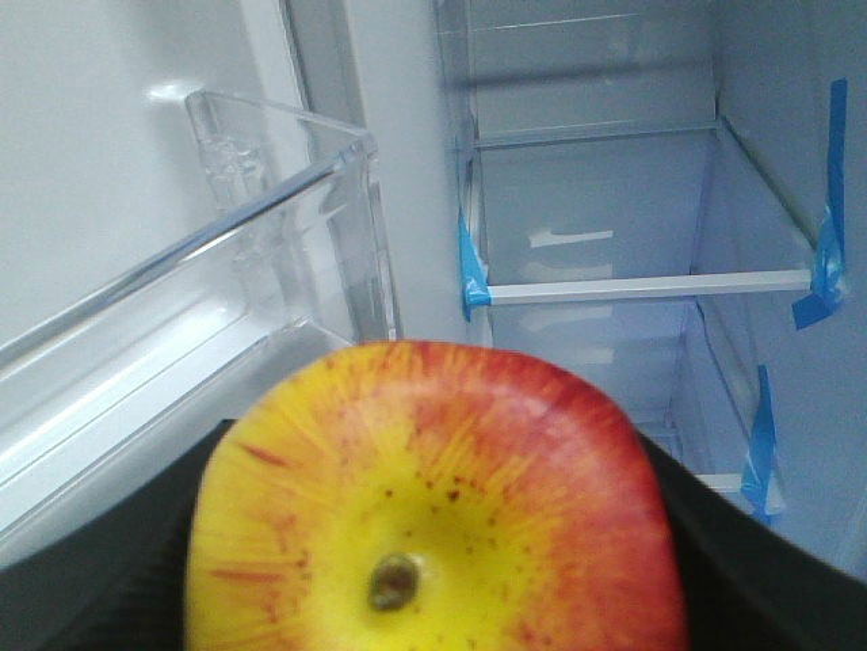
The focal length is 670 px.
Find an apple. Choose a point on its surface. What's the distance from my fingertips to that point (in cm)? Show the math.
Where the fingertips would meet: at (436, 471), depth ≈ 12.0 cm
Apple: at (434, 514), depth ≈ 8.2 cm
Forward = object depth − fingertip depth = 8.2 − 12.0 = -3.8 cm
Right of the fingertips ≈ 0.0 cm
Down from the fingertips ≈ -0.4 cm
Straight-line distance = √(forward² + right² + down²) = √((-3.8)² + 0.0² + (-0.4)²) = 3.8 cm
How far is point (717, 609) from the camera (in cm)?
6.8
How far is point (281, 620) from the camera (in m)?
0.065
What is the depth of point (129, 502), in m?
0.089
